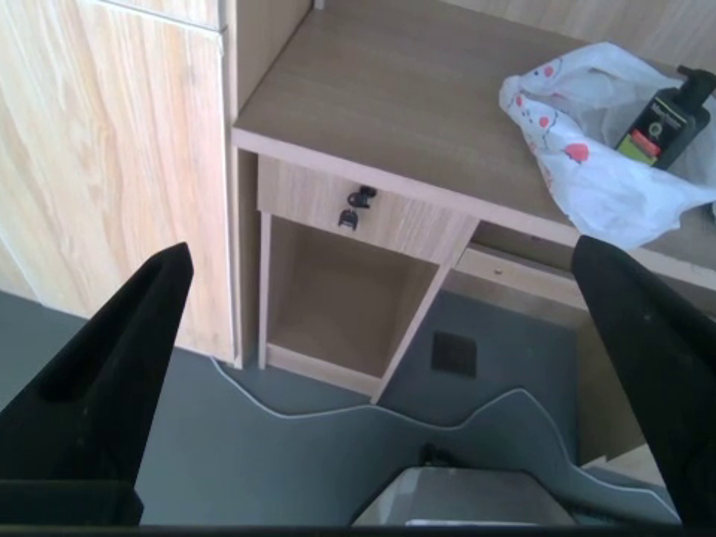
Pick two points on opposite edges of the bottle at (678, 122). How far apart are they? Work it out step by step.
Real size ~ 6.5 cm
Edge pixels: (652, 100), (693, 136)
Size in the image = sqrt((693 - 652)**2 + (136 - 100)**2) = 55 px
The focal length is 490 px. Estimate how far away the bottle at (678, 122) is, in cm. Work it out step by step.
Distance = focal length * real size / size in the image = 490 * 6.5 / 55 = 57.9 cm
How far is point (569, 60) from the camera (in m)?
0.671
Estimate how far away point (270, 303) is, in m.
0.922
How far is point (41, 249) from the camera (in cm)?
87.6
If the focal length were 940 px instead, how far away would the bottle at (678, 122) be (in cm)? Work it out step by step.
Distance = focal length * real size / size in the image = 940 * 6.5 / 55 = 111.1 cm
